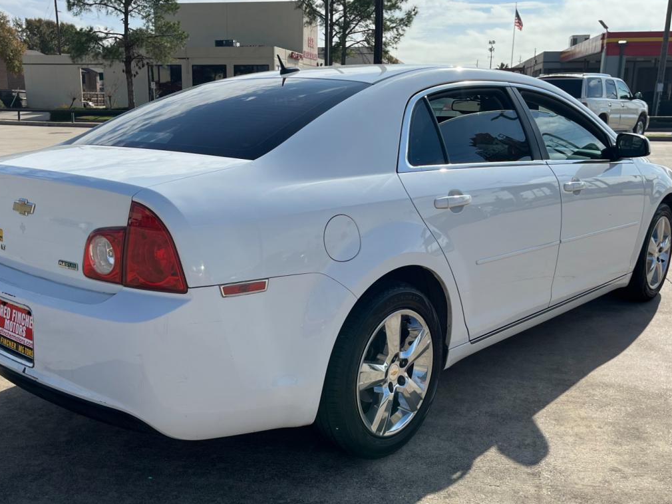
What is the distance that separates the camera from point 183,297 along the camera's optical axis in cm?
255

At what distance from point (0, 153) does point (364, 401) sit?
17395 millimetres

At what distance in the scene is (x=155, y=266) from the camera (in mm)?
2572

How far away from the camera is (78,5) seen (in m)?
46.9

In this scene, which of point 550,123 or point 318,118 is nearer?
point 318,118

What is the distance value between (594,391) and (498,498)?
1363 millimetres

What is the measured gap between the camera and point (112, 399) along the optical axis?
2658mm

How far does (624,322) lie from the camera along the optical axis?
542cm

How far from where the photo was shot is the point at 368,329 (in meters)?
3.05

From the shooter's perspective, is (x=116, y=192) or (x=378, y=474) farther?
(x=378, y=474)

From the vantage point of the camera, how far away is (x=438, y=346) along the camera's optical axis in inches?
140

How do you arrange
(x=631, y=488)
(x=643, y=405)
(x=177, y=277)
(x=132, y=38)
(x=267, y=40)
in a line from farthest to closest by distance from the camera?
(x=267, y=40) > (x=132, y=38) > (x=643, y=405) > (x=631, y=488) > (x=177, y=277)

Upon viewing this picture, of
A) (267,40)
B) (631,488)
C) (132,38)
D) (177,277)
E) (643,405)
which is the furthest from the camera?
(267,40)

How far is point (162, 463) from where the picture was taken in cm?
330

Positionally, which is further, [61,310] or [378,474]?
[378,474]

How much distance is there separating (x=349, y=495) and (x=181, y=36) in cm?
4749

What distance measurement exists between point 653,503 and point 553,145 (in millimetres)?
2108

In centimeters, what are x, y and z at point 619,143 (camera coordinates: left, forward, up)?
(-174, 487, 67)

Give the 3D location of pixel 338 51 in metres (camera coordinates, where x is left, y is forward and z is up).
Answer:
(-0.20, 58.97, 15.11)

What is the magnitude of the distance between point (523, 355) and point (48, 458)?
281cm

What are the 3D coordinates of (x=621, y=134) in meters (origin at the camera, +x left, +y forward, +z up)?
(-1.78, 4.94, 0.73)

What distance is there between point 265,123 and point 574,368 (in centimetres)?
243

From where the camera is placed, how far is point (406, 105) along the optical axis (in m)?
3.52
